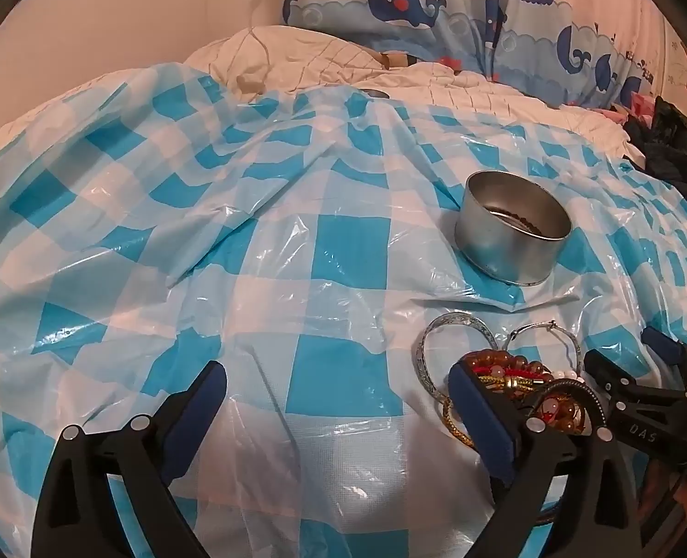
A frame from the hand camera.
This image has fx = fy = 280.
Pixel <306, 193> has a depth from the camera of 24 cm.
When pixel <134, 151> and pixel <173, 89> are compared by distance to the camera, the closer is pixel <134, 151>.
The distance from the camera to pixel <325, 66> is 69 cm.
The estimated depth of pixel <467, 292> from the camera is 18 cm.
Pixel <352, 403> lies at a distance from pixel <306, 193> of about 18 cm.
